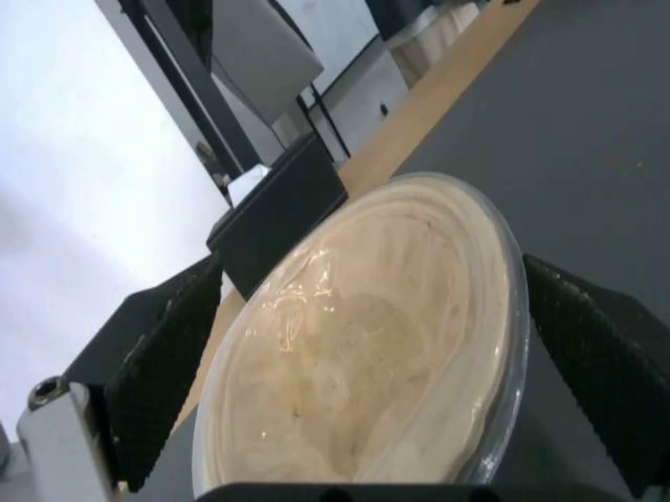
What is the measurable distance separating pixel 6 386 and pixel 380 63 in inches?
106.03

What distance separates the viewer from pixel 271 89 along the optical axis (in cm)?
174.9

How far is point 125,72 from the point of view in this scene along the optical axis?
568mm

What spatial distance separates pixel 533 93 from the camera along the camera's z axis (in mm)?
340

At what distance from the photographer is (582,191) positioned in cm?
21.2

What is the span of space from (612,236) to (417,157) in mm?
276

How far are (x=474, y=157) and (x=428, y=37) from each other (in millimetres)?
899

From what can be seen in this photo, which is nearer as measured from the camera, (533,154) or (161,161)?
(533,154)

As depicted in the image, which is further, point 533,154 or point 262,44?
point 262,44

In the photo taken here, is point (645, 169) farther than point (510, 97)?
No

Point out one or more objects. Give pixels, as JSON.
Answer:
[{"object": "bowl", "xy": [369, 335]}]

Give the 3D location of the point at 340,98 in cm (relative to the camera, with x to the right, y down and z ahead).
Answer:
(6.0, -93.4, 267.9)

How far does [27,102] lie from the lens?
0.531 meters

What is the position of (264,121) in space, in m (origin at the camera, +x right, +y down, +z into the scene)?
(-0.391, -0.572, 1.924)

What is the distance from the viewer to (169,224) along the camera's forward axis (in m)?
0.626

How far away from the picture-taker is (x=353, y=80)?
2.678 meters

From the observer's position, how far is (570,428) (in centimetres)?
13.4

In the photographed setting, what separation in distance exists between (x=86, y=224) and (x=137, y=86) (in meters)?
0.202
